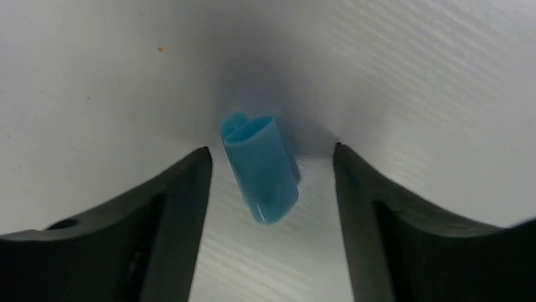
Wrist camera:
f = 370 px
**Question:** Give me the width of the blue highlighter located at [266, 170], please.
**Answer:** Around 22 millimetres, I'd say.

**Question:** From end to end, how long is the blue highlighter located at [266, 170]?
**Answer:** Best guess, 45 millimetres.

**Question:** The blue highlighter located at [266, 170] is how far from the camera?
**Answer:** The blue highlighter located at [266, 170] sits about 137 millimetres away.

